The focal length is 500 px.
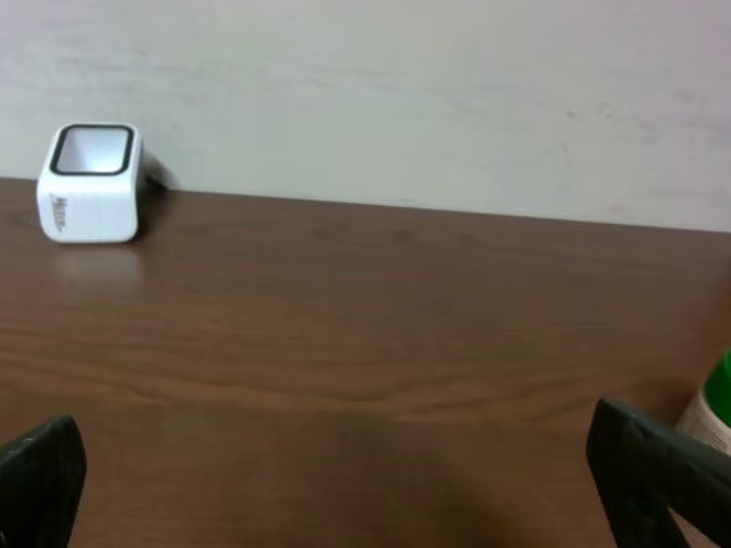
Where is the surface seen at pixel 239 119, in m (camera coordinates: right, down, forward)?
(-0.144, -0.176, 0.553)

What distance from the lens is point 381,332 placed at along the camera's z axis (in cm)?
40.3

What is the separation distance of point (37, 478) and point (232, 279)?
376 millimetres

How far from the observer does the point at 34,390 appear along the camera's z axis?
0.305 meters

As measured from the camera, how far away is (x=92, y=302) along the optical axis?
0.389m

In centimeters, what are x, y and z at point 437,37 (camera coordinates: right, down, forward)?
(7.6, -25.1, 52.7)

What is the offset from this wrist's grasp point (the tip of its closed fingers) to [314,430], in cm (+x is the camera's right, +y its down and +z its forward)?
(-2.5, 6.4, 21.4)

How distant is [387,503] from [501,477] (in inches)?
2.88

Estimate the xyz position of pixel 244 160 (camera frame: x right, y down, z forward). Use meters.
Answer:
(-0.145, -0.135, 0.578)

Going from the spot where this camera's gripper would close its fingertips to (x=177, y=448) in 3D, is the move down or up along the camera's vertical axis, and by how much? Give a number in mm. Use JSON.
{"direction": "down", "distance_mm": 68}

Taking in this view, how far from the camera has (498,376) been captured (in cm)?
37.5

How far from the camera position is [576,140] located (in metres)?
0.600

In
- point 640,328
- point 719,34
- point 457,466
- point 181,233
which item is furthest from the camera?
point 719,34

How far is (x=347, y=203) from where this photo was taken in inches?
24.37

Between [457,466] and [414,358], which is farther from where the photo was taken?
[414,358]

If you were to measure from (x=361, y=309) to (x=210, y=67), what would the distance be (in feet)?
1.041

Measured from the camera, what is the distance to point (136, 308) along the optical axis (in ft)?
1.280

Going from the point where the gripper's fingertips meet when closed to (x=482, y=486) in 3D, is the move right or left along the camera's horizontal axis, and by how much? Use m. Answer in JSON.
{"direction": "right", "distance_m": 0.074}

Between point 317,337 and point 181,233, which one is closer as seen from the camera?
point 317,337

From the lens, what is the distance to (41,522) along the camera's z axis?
0.255 ft

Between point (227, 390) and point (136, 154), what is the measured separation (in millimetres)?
287

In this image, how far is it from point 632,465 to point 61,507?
0.097 metres

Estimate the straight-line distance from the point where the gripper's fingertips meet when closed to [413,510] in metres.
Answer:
0.203

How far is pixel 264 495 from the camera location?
26.6 cm

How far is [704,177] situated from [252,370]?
602 millimetres

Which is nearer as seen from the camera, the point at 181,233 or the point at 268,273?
the point at 268,273

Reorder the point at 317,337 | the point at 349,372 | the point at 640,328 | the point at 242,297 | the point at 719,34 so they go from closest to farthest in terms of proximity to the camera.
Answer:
the point at 349,372, the point at 317,337, the point at 242,297, the point at 640,328, the point at 719,34
